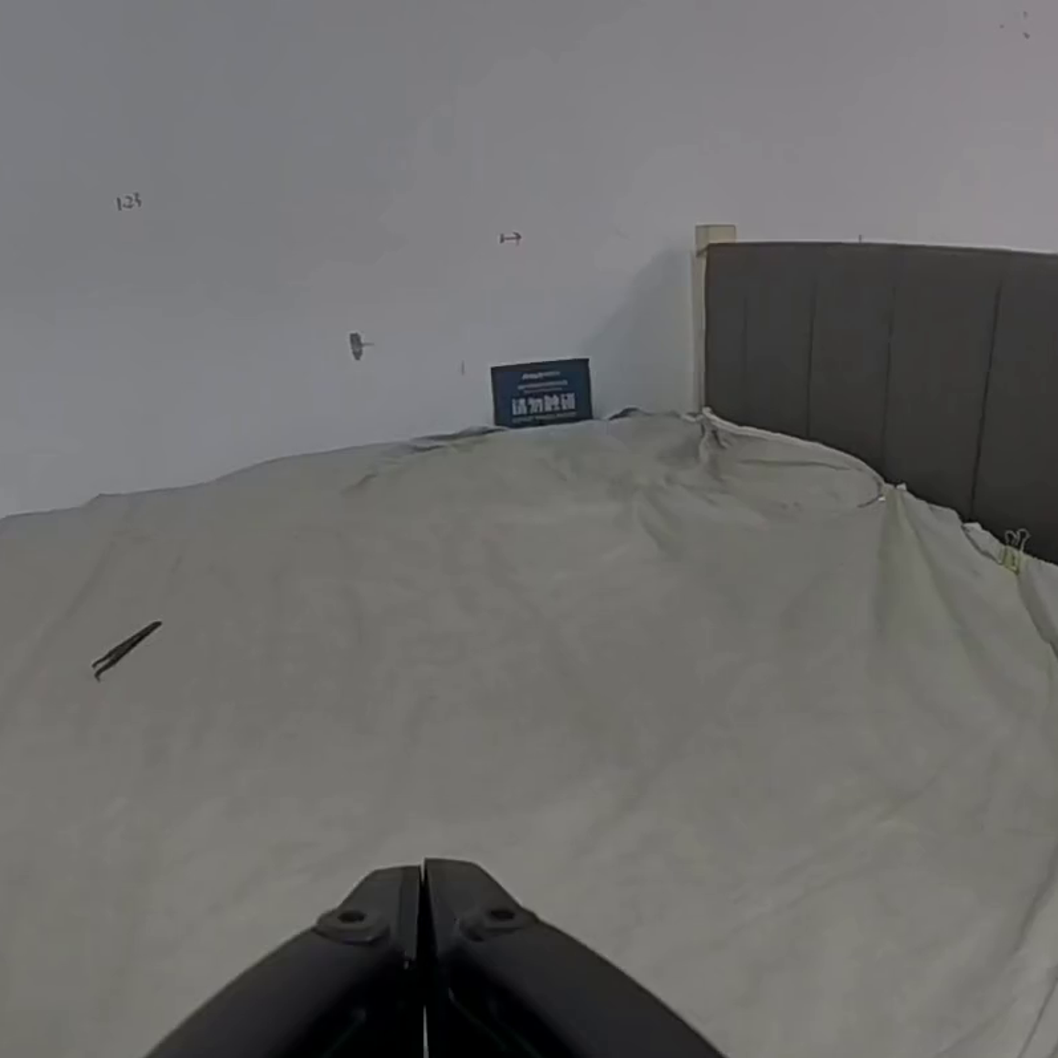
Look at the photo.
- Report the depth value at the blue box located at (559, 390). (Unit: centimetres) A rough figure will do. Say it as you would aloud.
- one hundred twenty-eight centimetres
